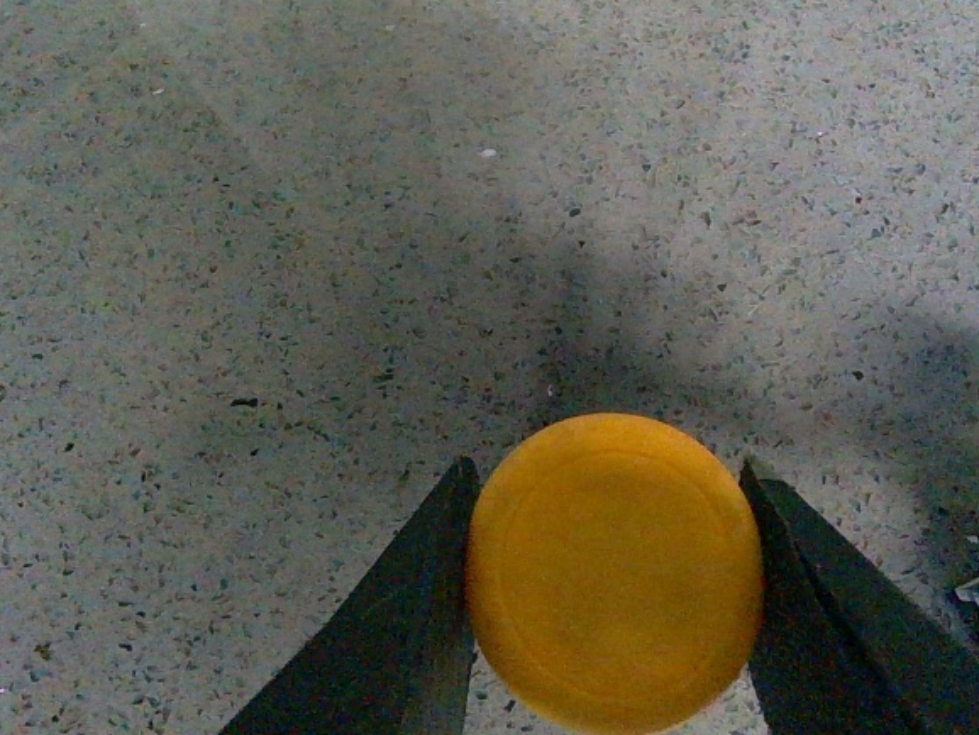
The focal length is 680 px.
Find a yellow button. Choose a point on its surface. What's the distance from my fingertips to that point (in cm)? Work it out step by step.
Where the fingertips would meet: pixel (600, 481), depth: about 10.2 cm
Yellow button: pixel (615, 578), depth: about 8.2 cm
Ahead = object depth - fingertip depth = 8.2 - 10.2 = -2.0 cm
Right of the fingertips: about 0.0 cm
Down from the fingertips: about 0.8 cm
Total distance = sqrt(ahead^2 + right^2 + down^2) = sqrt((-2.0)^2 + 0.0^2 + 0.8^2) = 2.2 cm
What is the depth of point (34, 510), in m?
0.152
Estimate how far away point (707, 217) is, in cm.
17.5
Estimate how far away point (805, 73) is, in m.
0.193
